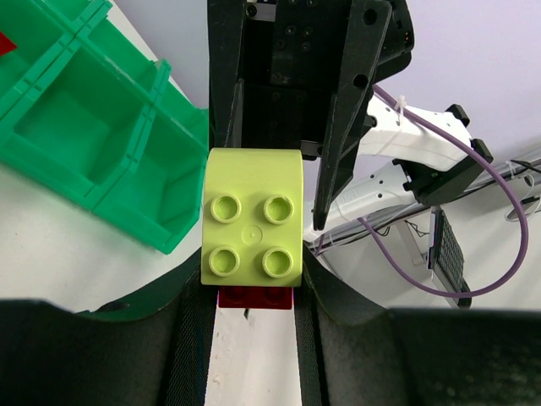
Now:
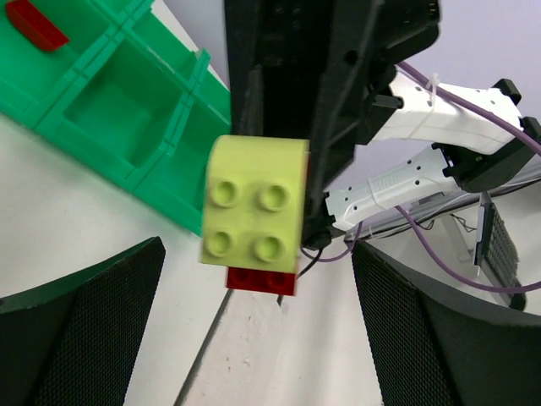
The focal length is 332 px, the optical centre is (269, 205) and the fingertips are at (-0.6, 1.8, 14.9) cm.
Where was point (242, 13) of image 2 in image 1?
[228, 29]
